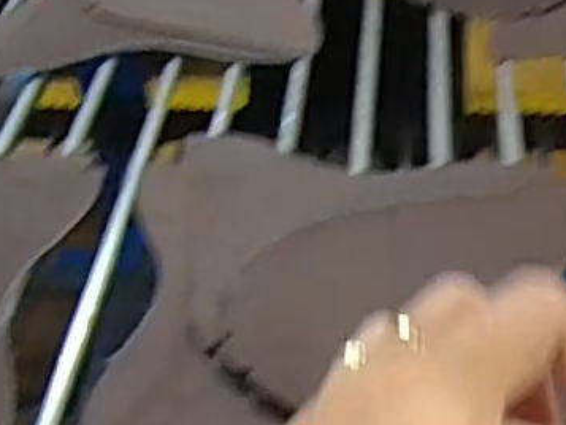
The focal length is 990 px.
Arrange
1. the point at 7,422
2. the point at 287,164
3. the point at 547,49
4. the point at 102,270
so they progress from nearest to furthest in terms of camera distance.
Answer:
the point at 7,422 < the point at 102,270 < the point at 287,164 < the point at 547,49

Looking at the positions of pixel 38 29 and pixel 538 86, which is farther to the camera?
pixel 38 29

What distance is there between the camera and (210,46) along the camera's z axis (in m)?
0.876

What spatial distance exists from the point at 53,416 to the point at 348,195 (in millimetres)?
266

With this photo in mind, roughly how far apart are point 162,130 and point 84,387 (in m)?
0.265

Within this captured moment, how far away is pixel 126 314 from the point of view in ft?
2.072

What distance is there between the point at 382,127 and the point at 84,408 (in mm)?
335

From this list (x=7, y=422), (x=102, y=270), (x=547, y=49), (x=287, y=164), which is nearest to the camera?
(x=7, y=422)

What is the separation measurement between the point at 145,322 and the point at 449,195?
0.244 meters

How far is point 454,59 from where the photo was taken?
848 mm

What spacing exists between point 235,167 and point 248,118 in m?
0.068

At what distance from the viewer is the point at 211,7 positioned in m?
0.924

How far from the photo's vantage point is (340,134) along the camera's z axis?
2.560 feet

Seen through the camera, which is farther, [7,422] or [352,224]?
[352,224]

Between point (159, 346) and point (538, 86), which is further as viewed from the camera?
point (538, 86)

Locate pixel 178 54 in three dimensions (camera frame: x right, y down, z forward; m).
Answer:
(-0.093, -0.140, 0.879)

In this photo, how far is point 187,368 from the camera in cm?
59.2

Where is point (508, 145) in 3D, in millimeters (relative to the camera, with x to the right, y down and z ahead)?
(172, -51, 757)

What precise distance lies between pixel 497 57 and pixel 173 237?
1.092 feet

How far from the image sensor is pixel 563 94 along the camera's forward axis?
0.797 metres

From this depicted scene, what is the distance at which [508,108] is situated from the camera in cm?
78.4

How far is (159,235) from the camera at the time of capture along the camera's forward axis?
68.4cm

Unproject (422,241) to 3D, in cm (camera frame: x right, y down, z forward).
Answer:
(9.6, 2.0, 67.7)
